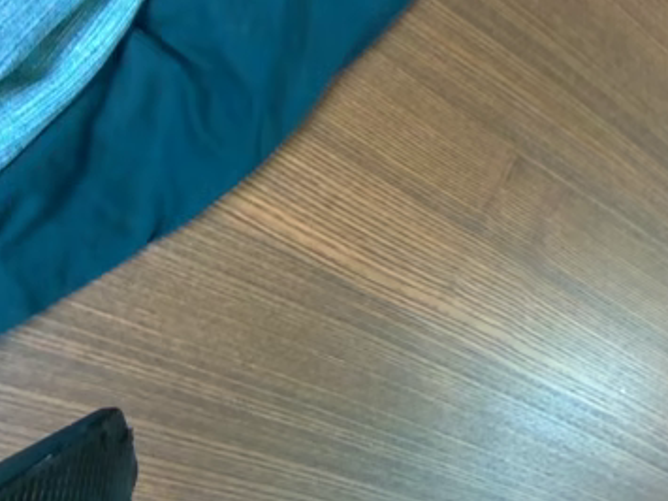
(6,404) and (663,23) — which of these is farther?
(663,23)

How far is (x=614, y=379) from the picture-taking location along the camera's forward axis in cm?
34.6

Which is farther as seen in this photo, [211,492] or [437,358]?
[437,358]

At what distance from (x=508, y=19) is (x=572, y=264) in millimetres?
138

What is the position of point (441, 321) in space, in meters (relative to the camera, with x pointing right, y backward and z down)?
(0.054, -0.305, 0.035)

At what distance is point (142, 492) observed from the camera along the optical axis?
266mm

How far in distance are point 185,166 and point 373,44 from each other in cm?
10.3

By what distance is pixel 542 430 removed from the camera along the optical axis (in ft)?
1.087

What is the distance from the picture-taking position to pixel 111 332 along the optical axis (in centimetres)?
25.7

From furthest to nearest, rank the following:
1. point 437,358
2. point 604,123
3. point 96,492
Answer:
point 604,123
point 437,358
point 96,492

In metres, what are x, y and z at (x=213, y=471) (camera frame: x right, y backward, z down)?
(-0.049, -0.274, 0.093)

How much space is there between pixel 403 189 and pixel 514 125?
74 mm

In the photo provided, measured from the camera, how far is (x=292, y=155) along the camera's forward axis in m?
0.274

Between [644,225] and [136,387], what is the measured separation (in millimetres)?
286

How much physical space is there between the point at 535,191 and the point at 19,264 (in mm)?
235

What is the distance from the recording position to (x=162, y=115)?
9.61 inches

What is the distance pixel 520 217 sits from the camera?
31.6 centimetres

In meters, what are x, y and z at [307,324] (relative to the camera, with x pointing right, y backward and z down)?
(-0.011, -0.282, 0.033)

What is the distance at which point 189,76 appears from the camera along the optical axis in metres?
0.243

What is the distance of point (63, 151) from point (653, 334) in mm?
329

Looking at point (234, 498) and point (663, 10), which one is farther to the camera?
point (663, 10)

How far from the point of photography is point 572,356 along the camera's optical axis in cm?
33.4

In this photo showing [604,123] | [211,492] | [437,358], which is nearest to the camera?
[211,492]
